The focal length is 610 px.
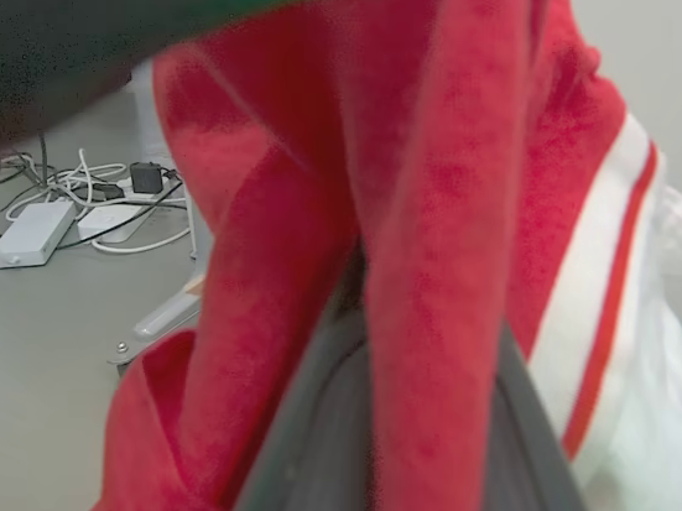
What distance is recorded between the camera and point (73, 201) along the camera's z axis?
1.328 m

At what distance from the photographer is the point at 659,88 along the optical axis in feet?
1.643

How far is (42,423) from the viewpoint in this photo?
2.772 feet

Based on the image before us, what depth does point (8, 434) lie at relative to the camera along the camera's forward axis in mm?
833

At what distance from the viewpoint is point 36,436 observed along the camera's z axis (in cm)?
82.8

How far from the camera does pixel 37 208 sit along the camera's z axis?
1307mm

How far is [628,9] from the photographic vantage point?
0.485 m

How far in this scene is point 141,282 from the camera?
1.108 m
